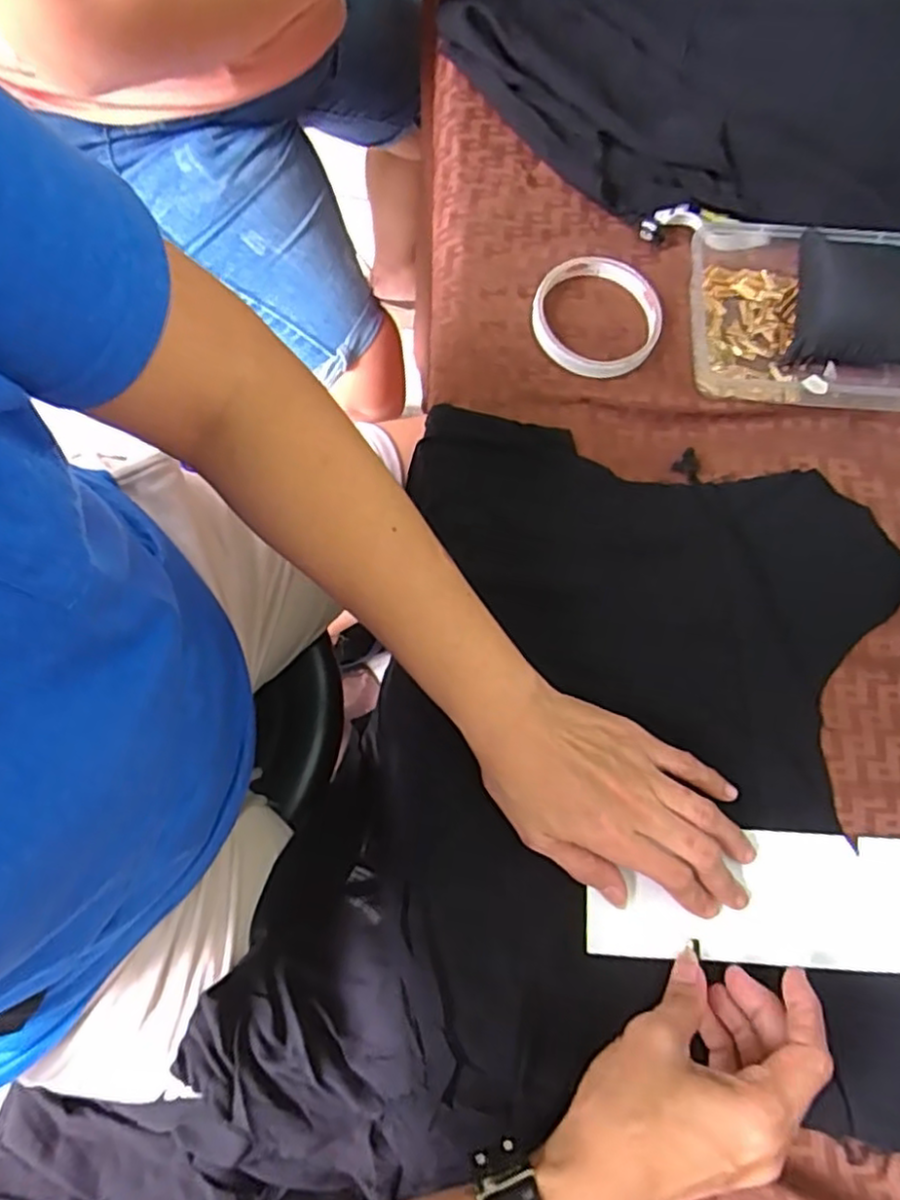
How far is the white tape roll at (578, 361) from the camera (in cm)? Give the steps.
Opposite edges: (530, 318), (663, 318)
Real span ≈ 8.9 cm
Span in the image = 663 - 530 = 133 px
Focal length ≈ 670 px
Depth = focal length · real span / span in the image = 670 · 8.9 / 133 = 44.8 cm
